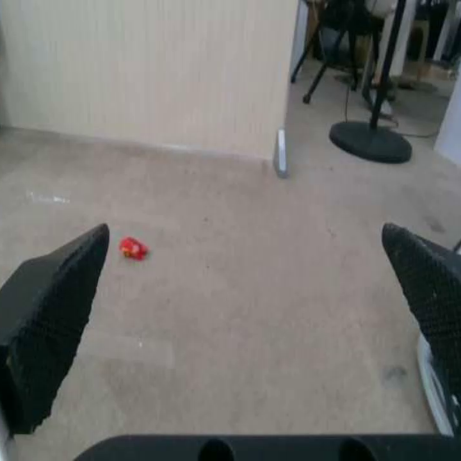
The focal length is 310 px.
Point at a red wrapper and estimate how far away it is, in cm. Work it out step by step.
Location: (133, 248)
Edges: (120, 242), (146, 255)
Span in the image = √((146 - 120)² + (255 - 242)²) = 29 px
Physical span ≈ 7.0 cm
Distance from the camera = focal length · physical span / span in the image = 310 · 7.0 / 29 = 74.8 cm
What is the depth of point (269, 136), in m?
1.328
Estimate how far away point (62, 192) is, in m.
1.007
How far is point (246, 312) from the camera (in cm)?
68.7
